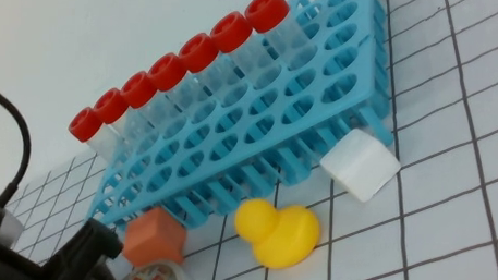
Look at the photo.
The real-world width of the yellow duck is close to 1.9 inches.
The red cap at x=268, y=10 appears at a camera distance of 17.2 inches.
